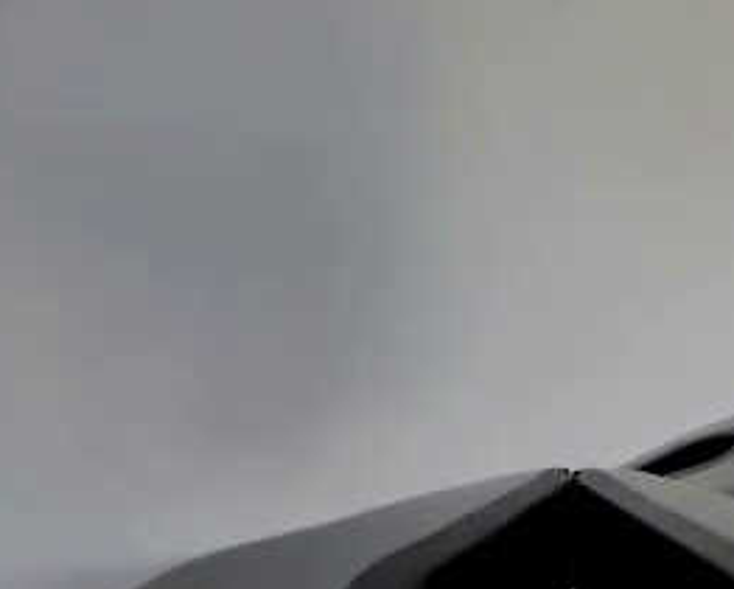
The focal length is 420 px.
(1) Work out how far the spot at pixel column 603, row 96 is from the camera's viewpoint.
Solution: Roughly 25.6 cm.
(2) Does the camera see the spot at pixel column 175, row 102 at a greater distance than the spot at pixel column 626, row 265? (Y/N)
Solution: N
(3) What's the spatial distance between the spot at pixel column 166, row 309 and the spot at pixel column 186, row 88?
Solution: Roughly 10.5 cm.
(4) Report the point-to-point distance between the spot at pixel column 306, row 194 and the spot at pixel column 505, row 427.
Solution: Somewhere around 20.7 cm.
